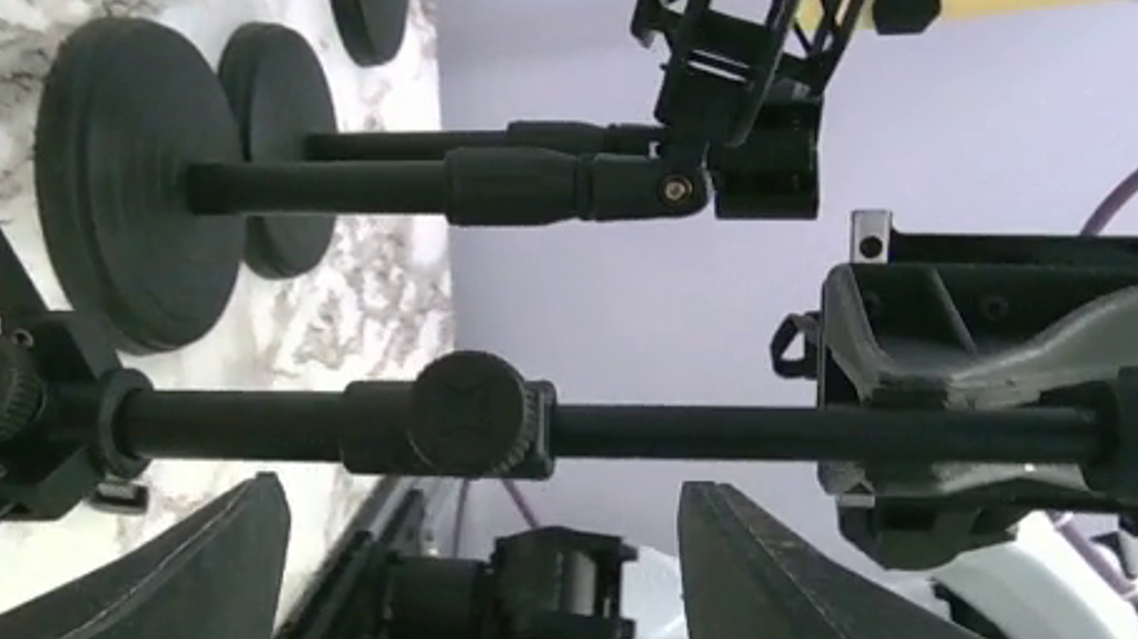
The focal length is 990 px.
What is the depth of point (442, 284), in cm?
76.4
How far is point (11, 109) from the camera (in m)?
0.27
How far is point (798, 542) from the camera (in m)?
0.12
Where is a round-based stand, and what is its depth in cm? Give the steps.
Location: (131, 106)
Edge pixels: (129, 19), (148, 352)
Apparent size = √((148 - 129)² + (352 - 19)²) = 334 px
Actual size ≈ 10.4 cm
Distance = focal length × actual size / apparent size = 990 × 10.4 / 334 = 30.8 cm
